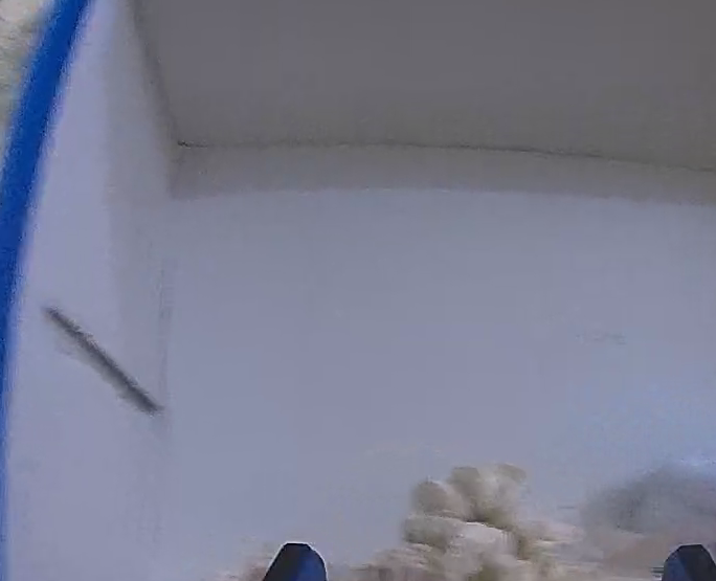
point [468, 127]/the white cardboard box at [501, 18] closer to camera: white cardboard box at [501, 18]
point [545, 511]/point [175, 228] farther from lens: point [175, 228]
3D dist the white cardboard box at [501, 18] to point [25, 214] (m): 0.152
depth offset point [329, 215] relative to point [288, 539] (m): 0.049
point [524, 219] farther than point [25, 214] by (m): 0.130
